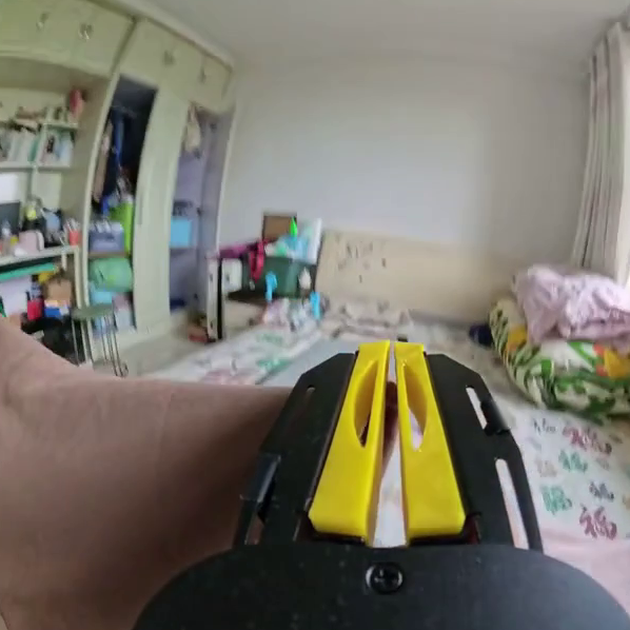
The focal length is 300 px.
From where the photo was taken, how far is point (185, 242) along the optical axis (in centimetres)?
374.5

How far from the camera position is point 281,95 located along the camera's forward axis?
2.996 meters

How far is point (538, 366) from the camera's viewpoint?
3.590 feet

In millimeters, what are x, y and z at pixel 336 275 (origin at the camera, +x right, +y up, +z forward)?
(208, 397, 2975)

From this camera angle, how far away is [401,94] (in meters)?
2.427

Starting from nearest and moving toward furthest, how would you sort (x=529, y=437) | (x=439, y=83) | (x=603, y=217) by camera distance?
(x=529, y=437) → (x=603, y=217) → (x=439, y=83)

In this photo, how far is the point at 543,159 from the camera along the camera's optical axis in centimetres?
191.4

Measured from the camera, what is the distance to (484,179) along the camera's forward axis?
2.216m

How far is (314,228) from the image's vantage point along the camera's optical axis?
118.78 inches

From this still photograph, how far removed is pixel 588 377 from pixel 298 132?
132.98 inches

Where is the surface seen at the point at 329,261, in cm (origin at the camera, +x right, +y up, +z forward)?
(13.2, 53.8, 300.2)

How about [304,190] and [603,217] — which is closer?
[603,217]

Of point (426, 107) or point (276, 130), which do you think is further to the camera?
point (276, 130)

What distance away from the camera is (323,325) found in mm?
2313

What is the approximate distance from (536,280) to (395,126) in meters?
2.032

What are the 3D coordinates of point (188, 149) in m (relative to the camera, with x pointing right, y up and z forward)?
(-1.638, 2.012, 3.292)

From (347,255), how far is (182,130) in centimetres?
247.6

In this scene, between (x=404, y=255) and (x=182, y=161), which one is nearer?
(x=404, y=255)

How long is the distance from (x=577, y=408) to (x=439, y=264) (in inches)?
70.70

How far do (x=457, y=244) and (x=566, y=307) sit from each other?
147.3 cm

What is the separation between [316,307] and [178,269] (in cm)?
221.9

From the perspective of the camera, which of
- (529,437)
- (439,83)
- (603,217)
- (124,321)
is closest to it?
(529,437)

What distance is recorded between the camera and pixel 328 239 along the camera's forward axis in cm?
300.0
